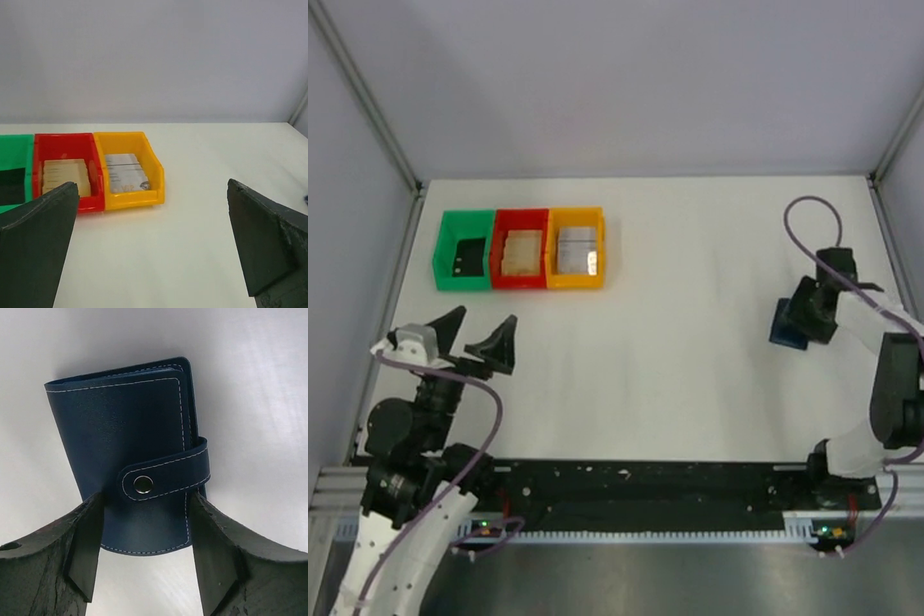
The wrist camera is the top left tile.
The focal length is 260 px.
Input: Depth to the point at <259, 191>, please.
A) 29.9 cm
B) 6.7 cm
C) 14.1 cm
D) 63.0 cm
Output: D) 63.0 cm
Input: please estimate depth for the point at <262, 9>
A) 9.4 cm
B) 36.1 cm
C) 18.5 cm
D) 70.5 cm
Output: D) 70.5 cm
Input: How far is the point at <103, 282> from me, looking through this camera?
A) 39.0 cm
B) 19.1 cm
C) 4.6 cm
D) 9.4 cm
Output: A) 39.0 cm
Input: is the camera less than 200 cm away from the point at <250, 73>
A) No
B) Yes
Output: B) Yes
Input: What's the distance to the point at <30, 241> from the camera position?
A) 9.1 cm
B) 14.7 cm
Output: A) 9.1 cm
